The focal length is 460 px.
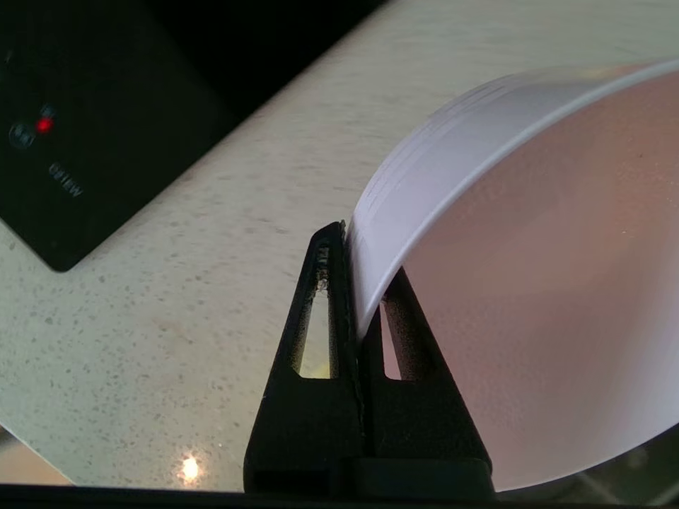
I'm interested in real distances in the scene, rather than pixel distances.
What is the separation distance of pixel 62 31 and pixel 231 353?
213 millimetres

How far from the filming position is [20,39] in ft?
0.769

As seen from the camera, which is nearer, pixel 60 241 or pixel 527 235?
pixel 527 235

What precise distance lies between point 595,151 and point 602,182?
0.043 feet

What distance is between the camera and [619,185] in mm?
154

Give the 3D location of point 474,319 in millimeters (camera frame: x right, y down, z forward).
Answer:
(49, 24, 174)

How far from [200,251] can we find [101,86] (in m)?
0.109

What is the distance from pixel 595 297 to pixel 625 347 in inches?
0.77

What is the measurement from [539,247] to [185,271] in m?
0.203

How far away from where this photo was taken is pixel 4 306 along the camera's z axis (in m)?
0.265

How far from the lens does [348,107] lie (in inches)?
10.77

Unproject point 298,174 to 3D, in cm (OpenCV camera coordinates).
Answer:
(-2.6, -4.9, 28.1)

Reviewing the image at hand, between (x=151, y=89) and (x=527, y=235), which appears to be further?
(x=151, y=89)

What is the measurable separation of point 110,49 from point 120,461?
0.266 meters

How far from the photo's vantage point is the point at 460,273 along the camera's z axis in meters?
0.167

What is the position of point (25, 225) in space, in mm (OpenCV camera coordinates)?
(-185, -17, 256)

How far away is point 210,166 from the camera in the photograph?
0.272 meters

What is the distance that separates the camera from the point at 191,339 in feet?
0.965

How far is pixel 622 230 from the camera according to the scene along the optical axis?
0.165 m

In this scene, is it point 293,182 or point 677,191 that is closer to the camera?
point 677,191

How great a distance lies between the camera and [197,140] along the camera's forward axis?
0.265m
